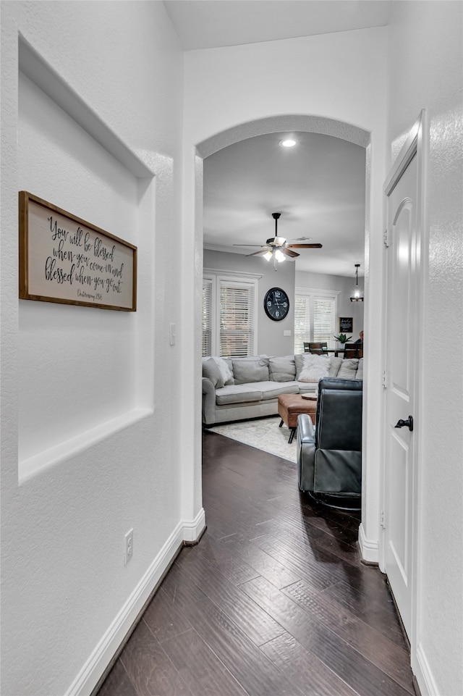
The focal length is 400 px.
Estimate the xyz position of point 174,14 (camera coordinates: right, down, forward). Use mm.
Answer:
(-301, -1768, 2113)

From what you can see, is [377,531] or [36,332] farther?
[377,531]

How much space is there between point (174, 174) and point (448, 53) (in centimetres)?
146

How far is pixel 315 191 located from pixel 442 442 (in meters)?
4.06

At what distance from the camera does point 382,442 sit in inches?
85.7

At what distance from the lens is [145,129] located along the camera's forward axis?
185cm

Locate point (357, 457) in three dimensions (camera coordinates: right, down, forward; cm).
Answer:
(89, 77, 282)

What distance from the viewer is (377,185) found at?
7.22 feet

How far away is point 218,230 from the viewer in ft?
20.7

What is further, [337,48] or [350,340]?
[350,340]

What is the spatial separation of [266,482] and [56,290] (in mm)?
2674

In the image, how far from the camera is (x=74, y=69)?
49.6 inches

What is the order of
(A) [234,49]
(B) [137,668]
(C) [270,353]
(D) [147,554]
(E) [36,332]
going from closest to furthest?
1. (E) [36,332]
2. (B) [137,668]
3. (D) [147,554]
4. (A) [234,49]
5. (C) [270,353]

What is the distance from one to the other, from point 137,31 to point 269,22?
0.82 m

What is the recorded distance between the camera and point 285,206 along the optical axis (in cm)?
520

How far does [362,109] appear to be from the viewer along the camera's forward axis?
2.21m

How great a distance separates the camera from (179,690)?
142 cm

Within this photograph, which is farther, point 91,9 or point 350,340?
point 350,340

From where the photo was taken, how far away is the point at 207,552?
2320 millimetres

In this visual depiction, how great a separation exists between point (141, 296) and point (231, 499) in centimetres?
186

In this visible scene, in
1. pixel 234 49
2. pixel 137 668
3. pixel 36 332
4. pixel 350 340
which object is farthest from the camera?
pixel 350 340

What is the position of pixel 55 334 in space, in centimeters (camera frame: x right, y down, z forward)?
(-58, -5, 131)

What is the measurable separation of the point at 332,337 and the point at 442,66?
10.3 meters
